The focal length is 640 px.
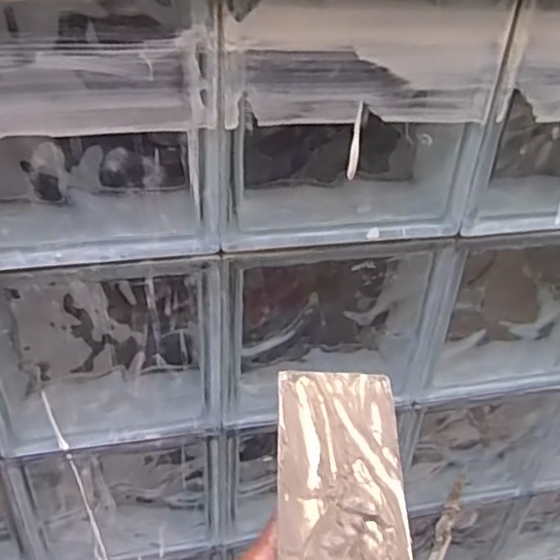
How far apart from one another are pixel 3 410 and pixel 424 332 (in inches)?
14.40

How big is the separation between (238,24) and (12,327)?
270 millimetres

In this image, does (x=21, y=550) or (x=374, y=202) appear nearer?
(x=374, y=202)

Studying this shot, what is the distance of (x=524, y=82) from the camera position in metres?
0.45

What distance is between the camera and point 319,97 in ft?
1.38

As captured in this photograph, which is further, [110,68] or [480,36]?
[480,36]

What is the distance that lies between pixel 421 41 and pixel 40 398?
0.39 m

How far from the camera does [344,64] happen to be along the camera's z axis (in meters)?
0.41

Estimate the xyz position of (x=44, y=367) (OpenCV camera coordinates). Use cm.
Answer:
(-18.7, 7.0, 50.5)

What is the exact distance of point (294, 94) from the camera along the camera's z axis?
414 millimetres

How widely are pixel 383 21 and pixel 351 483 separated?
11.04 inches

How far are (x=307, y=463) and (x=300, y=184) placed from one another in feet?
0.66

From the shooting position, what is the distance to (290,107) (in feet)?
1.37

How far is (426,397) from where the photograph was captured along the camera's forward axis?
620 mm

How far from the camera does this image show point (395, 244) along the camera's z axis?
0.51 metres

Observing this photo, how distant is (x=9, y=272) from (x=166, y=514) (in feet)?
1.09

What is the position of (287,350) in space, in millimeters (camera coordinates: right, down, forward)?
(6, 61, 544)

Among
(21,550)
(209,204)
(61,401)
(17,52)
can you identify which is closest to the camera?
(17,52)

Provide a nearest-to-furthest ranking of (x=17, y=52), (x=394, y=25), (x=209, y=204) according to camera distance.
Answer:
(x=17, y=52) < (x=394, y=25) < (x=209, y=204)

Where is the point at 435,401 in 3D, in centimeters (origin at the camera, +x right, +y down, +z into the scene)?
(15.4, 12.1, 62.8)

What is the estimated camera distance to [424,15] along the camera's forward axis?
406mm

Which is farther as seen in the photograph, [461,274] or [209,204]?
[461,274]

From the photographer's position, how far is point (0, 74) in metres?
0.37
